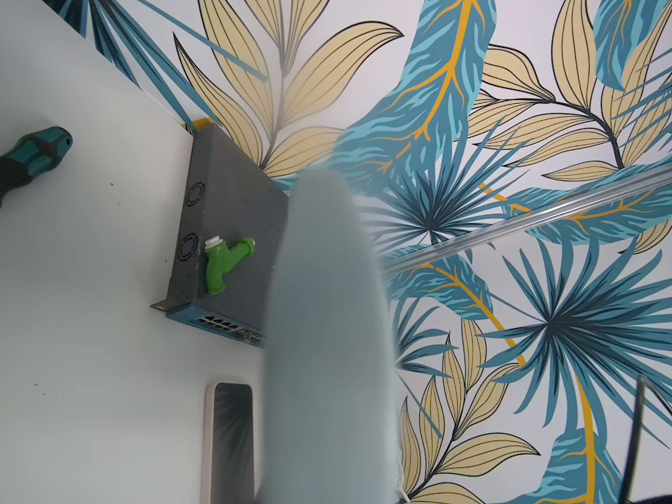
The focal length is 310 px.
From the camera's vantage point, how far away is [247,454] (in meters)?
0.380

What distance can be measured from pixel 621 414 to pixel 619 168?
0.518m

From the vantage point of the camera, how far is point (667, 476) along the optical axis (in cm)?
62.1

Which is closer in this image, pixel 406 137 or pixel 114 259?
pixel 114 259

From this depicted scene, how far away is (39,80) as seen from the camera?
29.0 cm

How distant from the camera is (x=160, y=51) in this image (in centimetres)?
39.8

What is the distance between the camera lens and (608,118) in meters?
0.650

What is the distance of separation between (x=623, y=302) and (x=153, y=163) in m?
0.971

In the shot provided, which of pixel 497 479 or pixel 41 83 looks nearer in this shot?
pixel 41 83

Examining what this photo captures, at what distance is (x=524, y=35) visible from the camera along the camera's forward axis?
480 millimetres

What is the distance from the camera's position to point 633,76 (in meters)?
0.579

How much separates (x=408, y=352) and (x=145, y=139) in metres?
0.799

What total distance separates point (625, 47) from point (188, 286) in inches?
29.11

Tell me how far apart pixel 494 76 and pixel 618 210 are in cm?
55.3

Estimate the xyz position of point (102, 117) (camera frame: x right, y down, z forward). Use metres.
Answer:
(-0.274, -0.148, 0.343)

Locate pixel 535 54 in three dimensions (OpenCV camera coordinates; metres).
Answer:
(0.310, -0.289, 0.508)

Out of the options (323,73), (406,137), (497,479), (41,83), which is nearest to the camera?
(41,83)

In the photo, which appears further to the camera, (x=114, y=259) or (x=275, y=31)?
(x=275, y=31)

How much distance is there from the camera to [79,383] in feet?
0.819

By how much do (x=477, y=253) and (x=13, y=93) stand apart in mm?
977

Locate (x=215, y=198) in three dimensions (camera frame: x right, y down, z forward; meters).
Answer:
(-0.168, -0.069, 0.419)

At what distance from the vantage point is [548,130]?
650 millimetres

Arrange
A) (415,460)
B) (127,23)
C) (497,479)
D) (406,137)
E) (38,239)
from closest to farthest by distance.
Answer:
(38,239) < (127,23) < (406,137) < (497,479) < (415,460)
